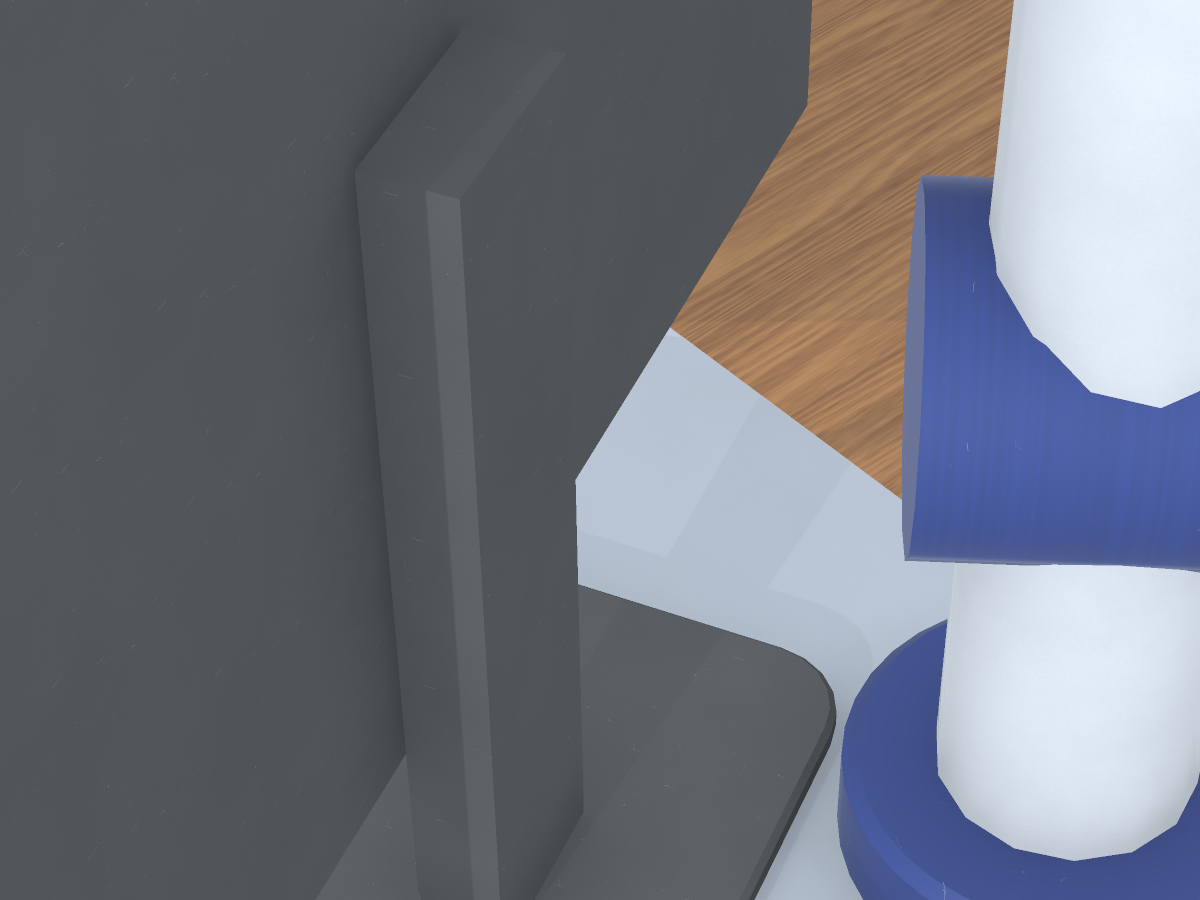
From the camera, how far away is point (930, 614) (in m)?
0.930

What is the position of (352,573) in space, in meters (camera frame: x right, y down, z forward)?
(-0.059, 0.029, 0.715)

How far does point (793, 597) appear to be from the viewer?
936mm

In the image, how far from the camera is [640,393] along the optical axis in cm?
100.2

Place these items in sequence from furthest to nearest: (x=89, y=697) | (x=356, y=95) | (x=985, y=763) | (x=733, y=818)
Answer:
(x=733, y=818) > (x=985, y=763) > (x=356, y=95) > (x=89, y=697)

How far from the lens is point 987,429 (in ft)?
2.293

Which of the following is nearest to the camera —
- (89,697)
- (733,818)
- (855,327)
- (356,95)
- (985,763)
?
(89,697)

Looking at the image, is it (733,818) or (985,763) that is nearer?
(985,763)

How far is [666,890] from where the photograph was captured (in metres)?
0.844

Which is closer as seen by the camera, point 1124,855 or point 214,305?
point 214,305

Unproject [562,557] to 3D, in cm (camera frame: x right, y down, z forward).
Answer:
(-1.0, 2.8, 77.7)

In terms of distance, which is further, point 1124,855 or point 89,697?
point 1124,855

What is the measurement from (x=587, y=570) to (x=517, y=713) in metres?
0.170

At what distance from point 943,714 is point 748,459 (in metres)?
0.175

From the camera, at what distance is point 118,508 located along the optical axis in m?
0.588

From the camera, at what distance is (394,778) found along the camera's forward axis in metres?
0.874

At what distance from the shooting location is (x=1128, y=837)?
2.674ft

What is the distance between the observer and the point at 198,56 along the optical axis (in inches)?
22.30

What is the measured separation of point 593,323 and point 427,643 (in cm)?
12.7

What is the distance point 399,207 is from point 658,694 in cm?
28.4

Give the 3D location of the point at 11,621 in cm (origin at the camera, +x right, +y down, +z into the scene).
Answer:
(-10.9, 3.2, 55.9)

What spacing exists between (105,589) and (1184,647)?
30.2 cm

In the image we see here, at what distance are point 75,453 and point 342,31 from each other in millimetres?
115
